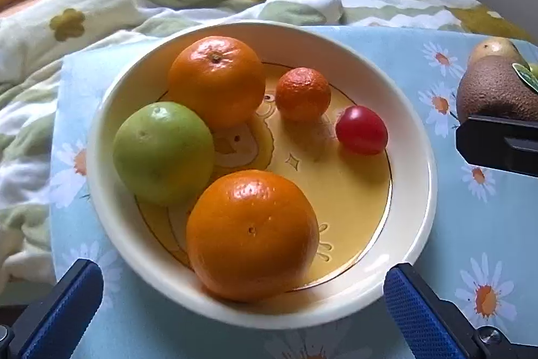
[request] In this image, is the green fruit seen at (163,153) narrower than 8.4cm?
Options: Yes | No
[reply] Yes
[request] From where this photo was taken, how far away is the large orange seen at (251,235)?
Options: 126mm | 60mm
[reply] 126mm
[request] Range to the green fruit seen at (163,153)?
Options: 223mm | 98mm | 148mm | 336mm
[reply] 148mm
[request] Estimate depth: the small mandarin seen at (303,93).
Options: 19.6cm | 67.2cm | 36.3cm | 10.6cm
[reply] 19.6cm
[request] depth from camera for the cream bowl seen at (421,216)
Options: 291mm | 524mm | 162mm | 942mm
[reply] 162mm
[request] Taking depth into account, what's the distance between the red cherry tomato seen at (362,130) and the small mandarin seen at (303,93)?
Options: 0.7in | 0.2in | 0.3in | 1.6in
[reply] 1.6in
